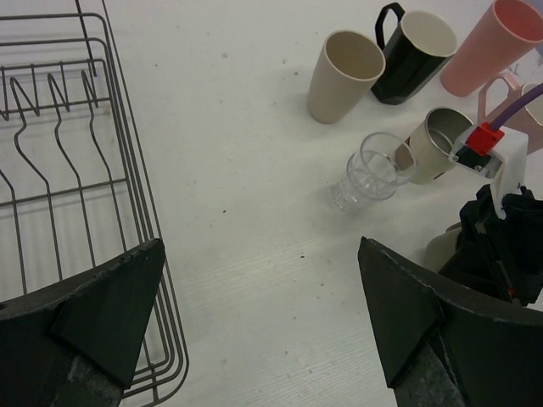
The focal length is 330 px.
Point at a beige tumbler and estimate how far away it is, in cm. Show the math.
Pixel: (349, 67)
Endpoints: (309, 111), (368, 38)
Apparent size = √((368 - 309)² + (111 - 38)²) = 94 px
Physical size ≈ 11.4 cm
Depth = focal length · physical size / apparent size = 330 · 11.4 / 94 = 40.0 cm
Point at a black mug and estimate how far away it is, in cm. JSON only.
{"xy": [421, 46], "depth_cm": 45.0}
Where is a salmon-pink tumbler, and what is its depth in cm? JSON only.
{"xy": [487, 59], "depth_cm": 47.9}
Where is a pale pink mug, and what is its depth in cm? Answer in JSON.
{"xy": [527, 120], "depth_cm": 41.2}
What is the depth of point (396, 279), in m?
0.09
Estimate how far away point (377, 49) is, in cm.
39.8
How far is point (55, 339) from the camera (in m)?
0.08
